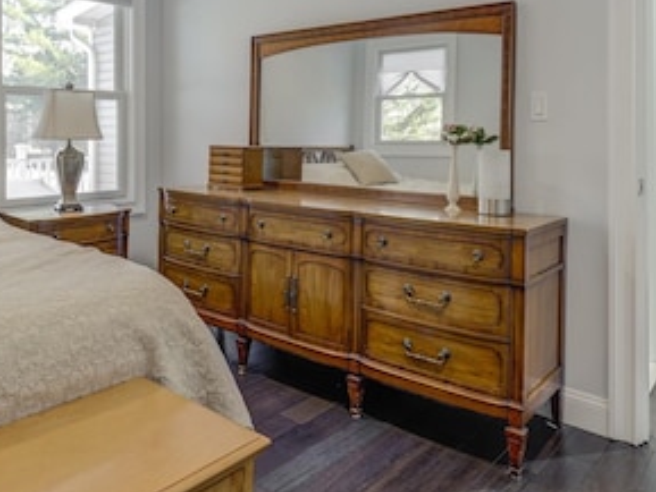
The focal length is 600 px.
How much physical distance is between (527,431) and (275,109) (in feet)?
6.78

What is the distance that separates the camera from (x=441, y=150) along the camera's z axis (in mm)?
2882

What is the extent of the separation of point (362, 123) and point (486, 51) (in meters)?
0.72

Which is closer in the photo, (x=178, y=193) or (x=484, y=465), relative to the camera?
(x=484, y=465)

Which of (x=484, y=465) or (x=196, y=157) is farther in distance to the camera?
(x=196, y=157)

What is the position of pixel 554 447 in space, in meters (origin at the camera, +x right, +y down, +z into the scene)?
(0.82, 0.73, 2.53)

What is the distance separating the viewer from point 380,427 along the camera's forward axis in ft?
8.54

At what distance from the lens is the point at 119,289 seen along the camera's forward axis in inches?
63.0

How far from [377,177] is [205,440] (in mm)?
1979

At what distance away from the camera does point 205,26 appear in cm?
377

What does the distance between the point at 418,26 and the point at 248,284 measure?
4.91ft

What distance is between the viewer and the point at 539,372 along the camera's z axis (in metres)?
2.46

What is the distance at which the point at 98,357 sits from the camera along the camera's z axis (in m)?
1.47

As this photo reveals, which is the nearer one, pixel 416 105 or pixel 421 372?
pixel 421 372

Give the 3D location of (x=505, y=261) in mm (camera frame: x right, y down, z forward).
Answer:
(600, 36, 2231)

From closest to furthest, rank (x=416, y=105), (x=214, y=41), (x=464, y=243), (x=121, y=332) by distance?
(x=121, y=332) → (x=464, y=243) → (x=416, y=105) → (x=214, y=41)

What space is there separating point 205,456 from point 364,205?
71.6 inches

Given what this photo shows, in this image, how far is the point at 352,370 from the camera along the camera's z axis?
8.69ft

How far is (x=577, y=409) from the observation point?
2.66 metres

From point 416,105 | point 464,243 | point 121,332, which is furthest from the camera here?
point 416,105

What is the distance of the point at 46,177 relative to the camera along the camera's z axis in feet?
11.8

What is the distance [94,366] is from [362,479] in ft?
3.71

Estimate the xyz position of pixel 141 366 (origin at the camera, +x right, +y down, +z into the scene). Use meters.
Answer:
(-0.49, 0.30, 1.57)
